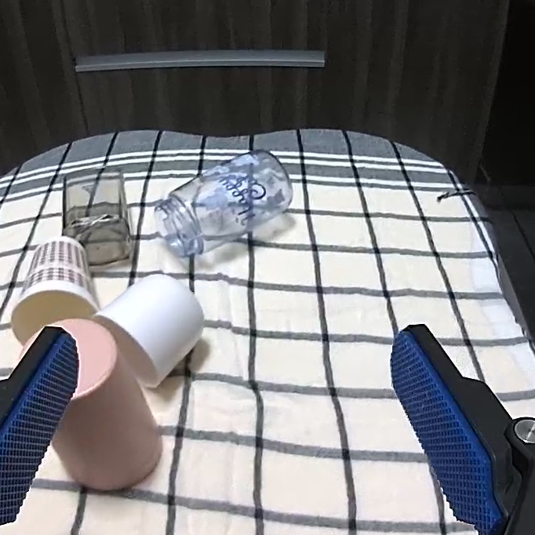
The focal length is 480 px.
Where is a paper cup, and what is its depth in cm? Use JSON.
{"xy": [154, 322], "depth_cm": 32.5}
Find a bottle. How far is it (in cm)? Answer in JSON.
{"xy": [216, 208], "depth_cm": 43.3}
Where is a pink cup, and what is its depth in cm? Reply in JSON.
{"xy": [107, 442], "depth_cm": 24.9}
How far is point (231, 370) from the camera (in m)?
0.359
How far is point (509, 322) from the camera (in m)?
0.369
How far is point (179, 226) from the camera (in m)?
0.426
